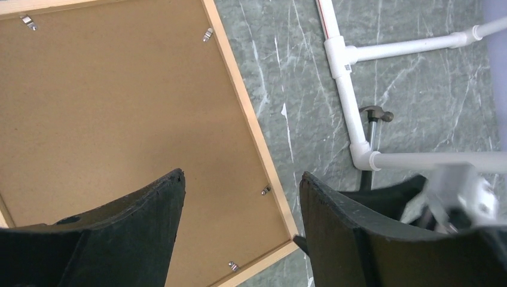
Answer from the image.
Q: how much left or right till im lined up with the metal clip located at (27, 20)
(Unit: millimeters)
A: left by 269
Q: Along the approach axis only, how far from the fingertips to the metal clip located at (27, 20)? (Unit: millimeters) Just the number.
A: 229
